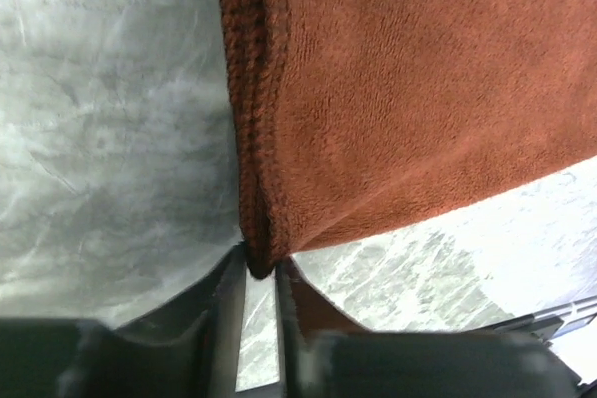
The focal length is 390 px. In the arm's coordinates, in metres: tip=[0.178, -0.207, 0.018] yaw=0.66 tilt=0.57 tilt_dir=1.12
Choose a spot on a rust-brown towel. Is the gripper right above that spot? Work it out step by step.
Rust-brown towel: pixel (402, 93)
Where the gripper would land: (260, 255)
Gap right in the image ~ 0.056 m
Gap up in the image ~ 0.054 m
Image right, in the arm's axes = (cos(yaw), sin(yaw)) = (cos(0.66), sin(0.66)) = (0.790, 0.613)
Image up, in the arm's axes = (-sin(yaw), cos(yaw)) = (-0.613, 0.790)
Move = gap right * image right + gap up * image up = 0.056 * (0.790, 0.613) + 0.054 * (-0.613, 0.790) = (0.011, 0.077) m
New position = tip + move = (0.178, -0.207) + (0.011, 0.077) = (0.189, -0.130) m
Length of the move = sqrt(0.011**2 + 0.077**2) = 0.078 m
Lined up (within 0.02 m)? 0.078 >= 0.02, so no
